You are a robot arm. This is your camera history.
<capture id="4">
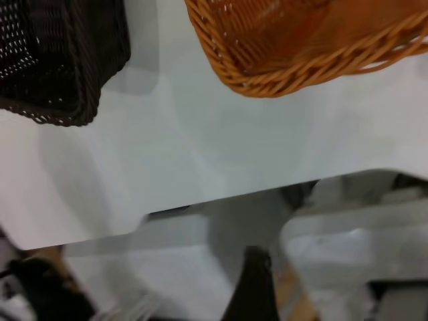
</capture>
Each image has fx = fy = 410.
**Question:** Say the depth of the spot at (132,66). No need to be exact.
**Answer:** About 402 mm

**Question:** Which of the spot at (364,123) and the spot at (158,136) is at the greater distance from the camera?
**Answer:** The spot at (158,136)

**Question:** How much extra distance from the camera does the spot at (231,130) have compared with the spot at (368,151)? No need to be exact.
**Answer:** About 70 mm

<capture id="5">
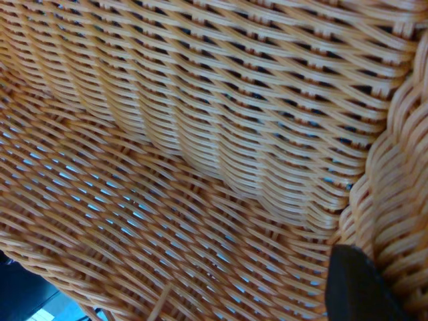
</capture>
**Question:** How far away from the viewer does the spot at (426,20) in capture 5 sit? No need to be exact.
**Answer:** About 173 mm

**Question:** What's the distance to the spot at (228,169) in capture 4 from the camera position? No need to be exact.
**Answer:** About 390 mm

